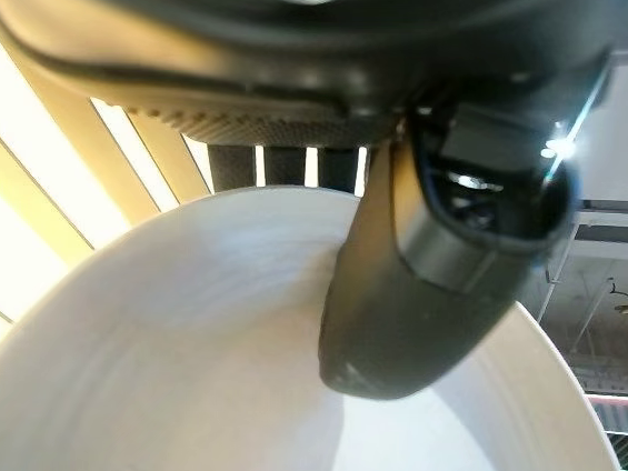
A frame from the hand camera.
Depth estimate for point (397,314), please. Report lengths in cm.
Estimated at 6.6 centimetres.
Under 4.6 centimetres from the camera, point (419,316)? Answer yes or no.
no
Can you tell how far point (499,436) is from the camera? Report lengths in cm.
10.7 centimetres.
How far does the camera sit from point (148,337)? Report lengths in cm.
That's 9.8 centimetres.
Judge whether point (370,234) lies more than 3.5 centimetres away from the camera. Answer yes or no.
yes
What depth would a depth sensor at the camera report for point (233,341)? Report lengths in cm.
It's about 10.6 centimetres away.
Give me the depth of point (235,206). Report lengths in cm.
It's 8.9 centimetres away.
